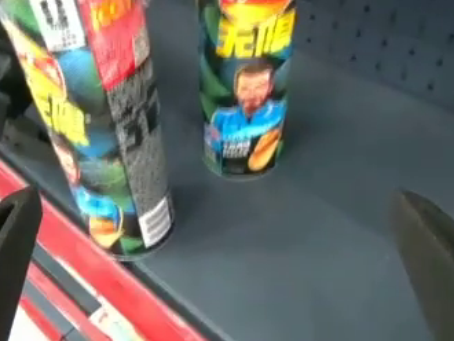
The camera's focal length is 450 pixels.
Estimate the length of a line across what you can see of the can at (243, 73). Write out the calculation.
True size ≈ 5.5 cm
Edges: (200, 73), (288, 73)
Size in the image = 288 − 200 = 88 px
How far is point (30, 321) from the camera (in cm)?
130.8
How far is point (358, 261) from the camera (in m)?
0.302
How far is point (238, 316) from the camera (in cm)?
28.3
